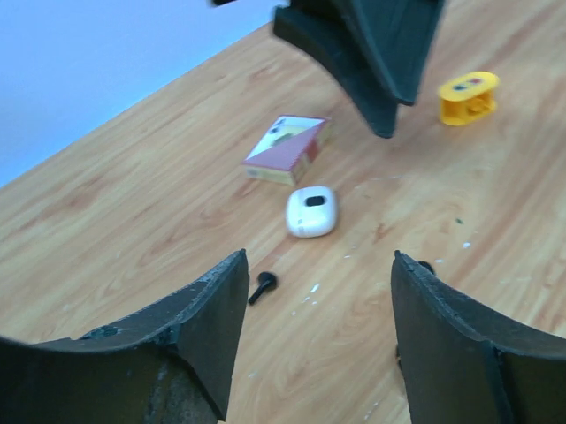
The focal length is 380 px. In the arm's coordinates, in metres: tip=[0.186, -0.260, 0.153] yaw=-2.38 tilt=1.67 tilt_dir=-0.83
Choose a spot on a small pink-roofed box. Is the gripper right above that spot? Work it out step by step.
Small pink-roofed box: at (282, 156)
Going straight down, the gripper lands at: (371, 392)
Gap right in the image ≈ -0.070 m
Gap up in the image ≈ 0.232 m
Image right, in the arm's axes = (cos(yaw), sin(yaw)) = (cos(-2.38), sin(-2.38)) = (-0.724, -0.690)
Image up, in the arm's axes = (-sin(yaw), cos(yaw)) = (0.690, -0.724)
Move = gap right × image right + gap up × image up = -0.070 × (-0.724, -0.690) + 0.232 × (0.690, -0.724) = (0.211, -0.120) m
Target = tip + move = (0.186, -0.260) + (0.211, -0.120) = (0.397, -0.380) m
Length of the move = √(0.211² + (-0.120)²) = 0.243 m
Lined up (within 0.02 m)? 0.243 ≥ 0.02, so no
